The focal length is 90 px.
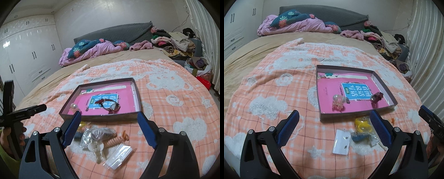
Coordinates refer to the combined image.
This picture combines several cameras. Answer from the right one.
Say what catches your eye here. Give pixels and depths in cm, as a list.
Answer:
- matt cardboard tray (382, 86): 37.0 cm

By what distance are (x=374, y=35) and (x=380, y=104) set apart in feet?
5.20

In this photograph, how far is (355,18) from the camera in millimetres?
1461

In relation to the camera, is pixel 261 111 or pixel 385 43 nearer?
pixel 261 111

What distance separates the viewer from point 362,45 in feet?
3.42

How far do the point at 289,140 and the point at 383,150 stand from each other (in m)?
0.27

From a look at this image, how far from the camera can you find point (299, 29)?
106.9cm

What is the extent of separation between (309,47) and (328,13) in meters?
1.59

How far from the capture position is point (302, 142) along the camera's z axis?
17.0 cm

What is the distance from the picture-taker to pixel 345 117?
0.23 m

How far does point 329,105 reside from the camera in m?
0.26

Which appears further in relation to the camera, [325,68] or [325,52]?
[325,52]

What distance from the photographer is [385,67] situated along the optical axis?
62.7 cm

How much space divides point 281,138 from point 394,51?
203.4cm

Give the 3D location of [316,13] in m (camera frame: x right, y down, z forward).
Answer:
(-0.387, -1.655, 1.341)

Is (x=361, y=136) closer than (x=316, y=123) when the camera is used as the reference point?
Yes

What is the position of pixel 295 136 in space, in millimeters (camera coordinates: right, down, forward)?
(-94, 115, 176)

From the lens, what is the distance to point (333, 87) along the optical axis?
31.9 centimetres
